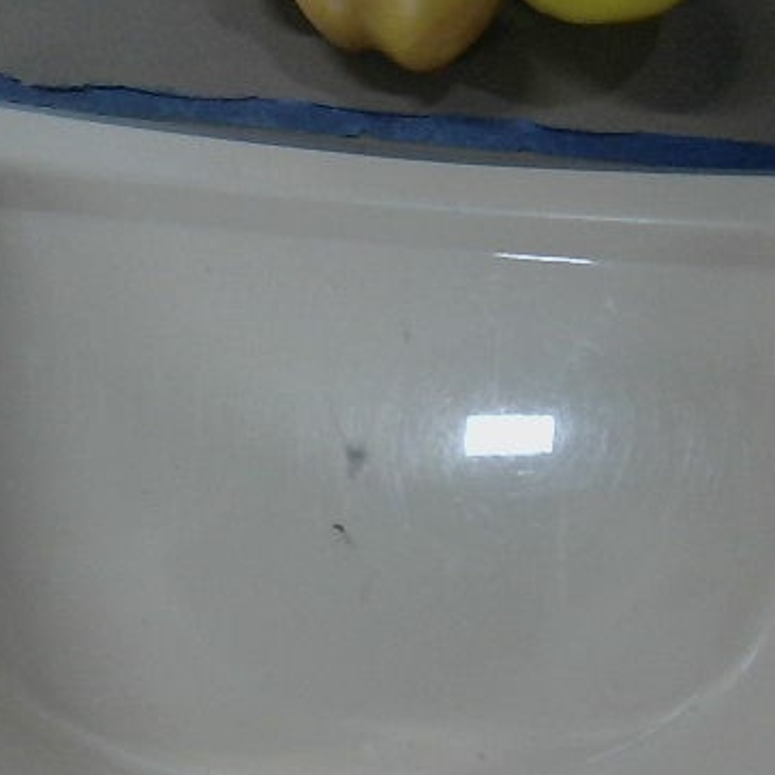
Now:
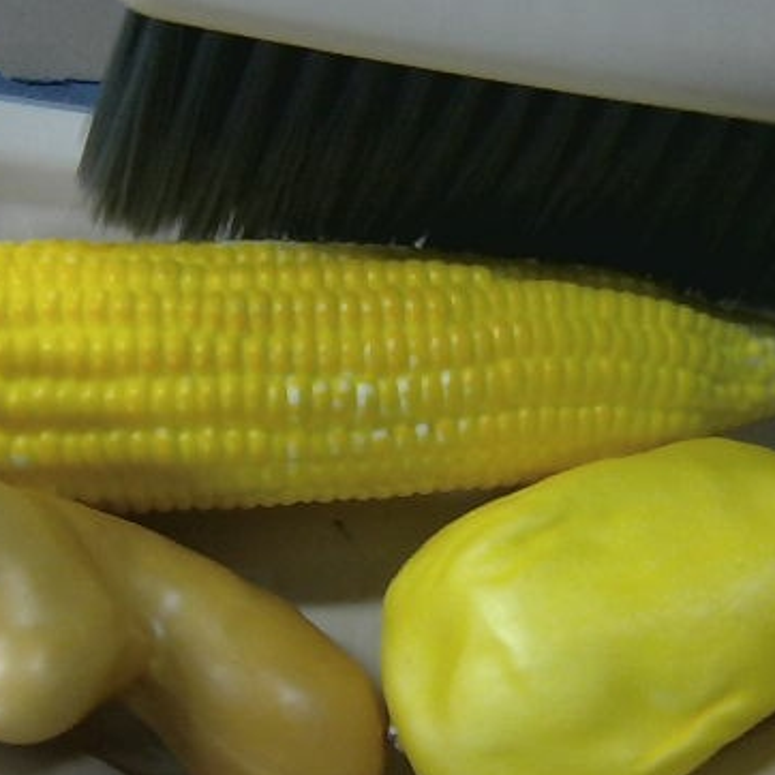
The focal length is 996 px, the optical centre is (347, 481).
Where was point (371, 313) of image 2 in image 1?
moved
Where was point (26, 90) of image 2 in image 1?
[45, 98]
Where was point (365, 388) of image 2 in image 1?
moved
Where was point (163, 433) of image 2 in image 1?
moved
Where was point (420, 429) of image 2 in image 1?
moved
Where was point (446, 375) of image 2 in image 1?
moved
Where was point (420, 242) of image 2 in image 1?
moved
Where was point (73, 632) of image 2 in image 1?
moved
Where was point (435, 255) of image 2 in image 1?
moved
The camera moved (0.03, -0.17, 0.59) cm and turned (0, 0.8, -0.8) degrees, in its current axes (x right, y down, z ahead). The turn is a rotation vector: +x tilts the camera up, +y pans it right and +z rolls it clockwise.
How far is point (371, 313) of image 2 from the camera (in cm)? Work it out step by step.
Same point in image 1: it moved, so can't triangulate
Estimated depth: about 17.0 cm
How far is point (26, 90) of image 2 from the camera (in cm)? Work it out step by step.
Same point in image 1: (45, 98)
Lens distortion: small
Corrected for the turn = (45, 98) rotated by (0, -0.8, 0.8) degrees = (35, 92)
Disparity in x = 35 - 26 = 9 px, too small to triangulate
Estimated depth: about 23.9 cm
